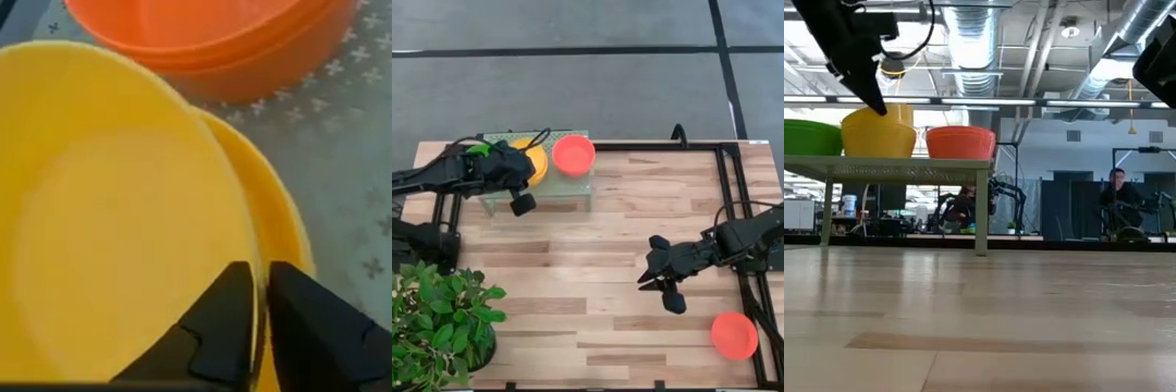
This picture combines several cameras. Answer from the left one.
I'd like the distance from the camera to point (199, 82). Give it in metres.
0.181 m.
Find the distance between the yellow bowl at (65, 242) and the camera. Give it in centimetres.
About 15.9 cm from the camera.
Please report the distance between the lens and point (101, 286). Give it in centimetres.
15.3 cm or so.
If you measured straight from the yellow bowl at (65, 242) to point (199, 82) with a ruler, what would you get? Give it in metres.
0.075 m or so.
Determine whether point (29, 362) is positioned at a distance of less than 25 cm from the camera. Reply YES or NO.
YES
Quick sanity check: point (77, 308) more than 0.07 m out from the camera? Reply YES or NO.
YES
